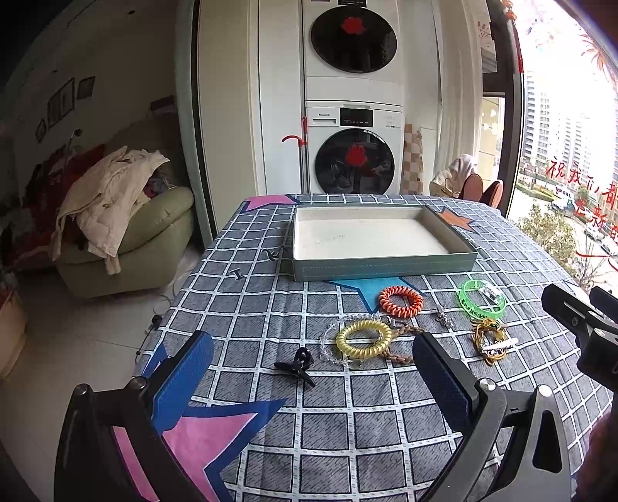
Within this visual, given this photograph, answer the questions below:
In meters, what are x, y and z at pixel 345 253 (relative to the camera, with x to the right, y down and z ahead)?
(0.053, -0.016, 0.374)

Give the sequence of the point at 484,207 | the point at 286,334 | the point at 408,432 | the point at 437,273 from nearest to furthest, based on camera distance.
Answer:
the point at 408,432, the point at 286,334, the point at 437,273, the point at 484,207

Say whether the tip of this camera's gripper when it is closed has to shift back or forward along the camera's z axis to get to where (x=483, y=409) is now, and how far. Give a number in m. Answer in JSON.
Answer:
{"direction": "back", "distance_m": 0.080}

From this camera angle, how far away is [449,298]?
281 millimetres

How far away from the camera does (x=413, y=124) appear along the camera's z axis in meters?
1.264

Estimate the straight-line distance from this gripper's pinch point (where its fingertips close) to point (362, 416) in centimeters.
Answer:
10.7

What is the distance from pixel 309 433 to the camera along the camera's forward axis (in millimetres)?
157

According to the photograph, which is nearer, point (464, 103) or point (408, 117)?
point (464, 103)

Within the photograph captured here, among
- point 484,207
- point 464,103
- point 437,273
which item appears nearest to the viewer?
point 437,273

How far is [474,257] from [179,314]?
1.425 ft

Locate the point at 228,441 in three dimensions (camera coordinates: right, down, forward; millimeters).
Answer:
(-68, 145, 147)

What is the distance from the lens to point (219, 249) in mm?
410

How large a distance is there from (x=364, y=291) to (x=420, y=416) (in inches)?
6.90

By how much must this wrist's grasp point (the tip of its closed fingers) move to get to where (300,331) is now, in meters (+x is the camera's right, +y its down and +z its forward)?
(-0.012, 0.037, 0.119)

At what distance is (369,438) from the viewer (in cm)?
14.8

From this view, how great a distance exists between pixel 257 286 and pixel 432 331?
0.231 meters

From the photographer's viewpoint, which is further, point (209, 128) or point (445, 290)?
point (209, 128)

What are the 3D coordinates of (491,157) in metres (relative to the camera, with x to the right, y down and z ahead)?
(1.192, -0.707, 1.129)

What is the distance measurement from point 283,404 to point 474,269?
1.155 ft

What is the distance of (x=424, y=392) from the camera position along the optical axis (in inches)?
7.01

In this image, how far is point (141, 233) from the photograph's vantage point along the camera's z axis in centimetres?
83.2

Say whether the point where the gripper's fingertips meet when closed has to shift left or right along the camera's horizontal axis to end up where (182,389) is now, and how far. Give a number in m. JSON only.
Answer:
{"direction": "left", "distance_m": 0.050}

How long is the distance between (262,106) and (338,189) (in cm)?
69.6

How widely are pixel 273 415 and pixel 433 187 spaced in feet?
4.108

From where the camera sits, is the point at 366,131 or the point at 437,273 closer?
the point at 437,273

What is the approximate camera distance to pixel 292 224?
48.3 cm

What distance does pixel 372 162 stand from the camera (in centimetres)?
131.6
